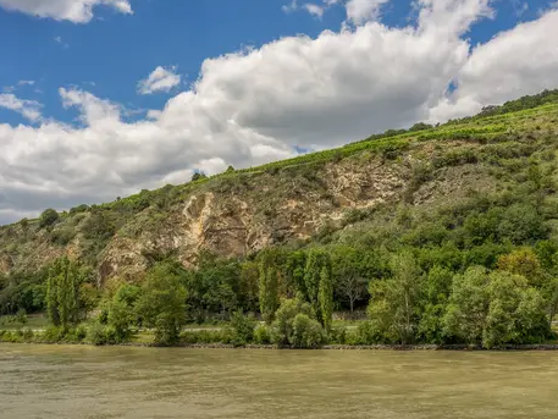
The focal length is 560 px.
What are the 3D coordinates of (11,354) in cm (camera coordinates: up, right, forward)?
(-1565, -2875, 5963)

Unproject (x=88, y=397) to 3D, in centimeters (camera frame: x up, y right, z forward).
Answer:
(-1031, -1043, 3052)

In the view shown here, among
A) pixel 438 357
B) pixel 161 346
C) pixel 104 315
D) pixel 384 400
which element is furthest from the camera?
pixel 104 315

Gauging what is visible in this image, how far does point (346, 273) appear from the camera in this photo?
74.3 m

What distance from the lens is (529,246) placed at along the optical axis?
76834 mm

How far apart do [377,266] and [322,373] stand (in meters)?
38.5

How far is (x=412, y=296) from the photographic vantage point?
5426 centimetres

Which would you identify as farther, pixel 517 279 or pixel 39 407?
pixel 517 279

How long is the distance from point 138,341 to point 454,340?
37.2 metres

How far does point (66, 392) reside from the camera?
32.7m

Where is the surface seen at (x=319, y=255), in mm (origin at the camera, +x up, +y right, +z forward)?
(-5375, 4621, 64843)

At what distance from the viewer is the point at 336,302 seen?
254ft

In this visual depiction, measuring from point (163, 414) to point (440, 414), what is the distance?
12.2 m

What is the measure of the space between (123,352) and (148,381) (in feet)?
79.6

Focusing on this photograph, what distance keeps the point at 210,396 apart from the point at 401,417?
11.0 metres

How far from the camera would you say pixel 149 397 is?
30.2m

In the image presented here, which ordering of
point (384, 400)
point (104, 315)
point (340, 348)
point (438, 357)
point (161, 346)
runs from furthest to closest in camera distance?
point (104, 315) → point (161, 346) → point (340, 348) → point (438, 357) → point (384, 400)

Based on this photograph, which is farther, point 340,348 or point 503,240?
point 503,240

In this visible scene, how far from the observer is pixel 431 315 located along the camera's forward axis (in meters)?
53.0

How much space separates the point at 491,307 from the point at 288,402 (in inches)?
1085

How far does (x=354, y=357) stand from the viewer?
155 feet

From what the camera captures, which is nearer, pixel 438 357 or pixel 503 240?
pixel 438 357

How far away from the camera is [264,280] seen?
65.0 meters
